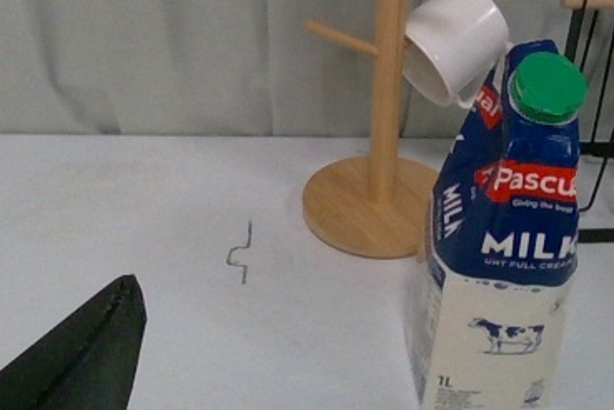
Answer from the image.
Prompt: Sweeping your gaze from the left side of the picture, which of the wooden mug tree located at <391, 67> or the milk located at <501, 235> would you notice later?
Response: The milk.

Prompt: If you removed whichever of the wooden mug tree located at <391, 67> or the milk located at <501, 235> is further left in the image, which would remain?
Response: The milk.

Prompt: A rangefinder aimed at the small white mug located at <458, 40> accidentally measured the milk located at <501, 235> instead. Is the resulting reading for the small white mug located at <458, 40> too high or too low?
Response: Too low.

Prompt: Which way should the wrist camera pan, left or right, to bring the small white mug located at <458, 40> to the middle of the image?
Response: Right.

